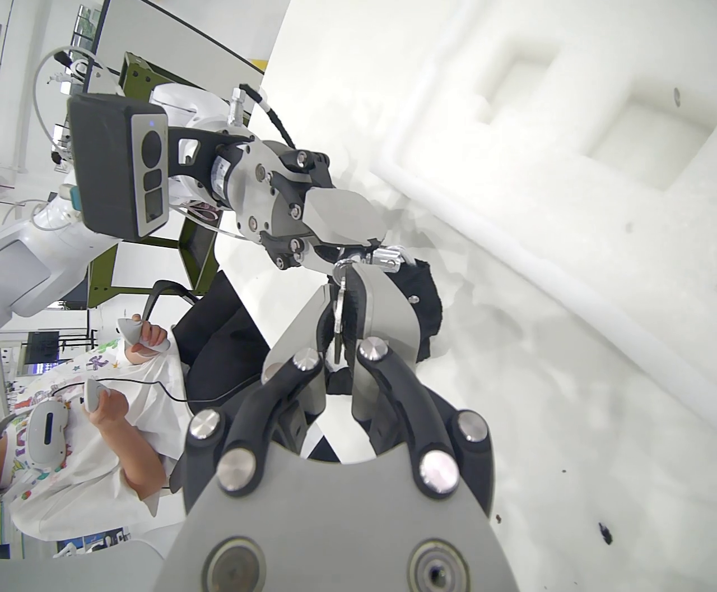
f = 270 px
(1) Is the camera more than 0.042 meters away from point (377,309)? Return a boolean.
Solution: true
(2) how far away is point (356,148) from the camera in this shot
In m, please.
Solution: Around 0.310 meters.
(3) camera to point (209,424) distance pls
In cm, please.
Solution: Its depth is about 6.9 centimeters.
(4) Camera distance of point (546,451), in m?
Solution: I'd say 0.185 meters.
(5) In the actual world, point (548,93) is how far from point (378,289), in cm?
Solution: They're about 18.0 centimeters apart.
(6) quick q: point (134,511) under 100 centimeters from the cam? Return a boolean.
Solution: true
